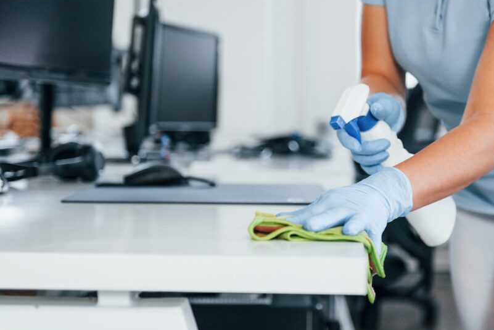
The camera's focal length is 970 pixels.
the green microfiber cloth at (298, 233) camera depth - 1.2 m.
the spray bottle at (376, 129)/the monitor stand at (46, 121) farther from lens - The monitor stand.
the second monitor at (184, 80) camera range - 2.9 m.
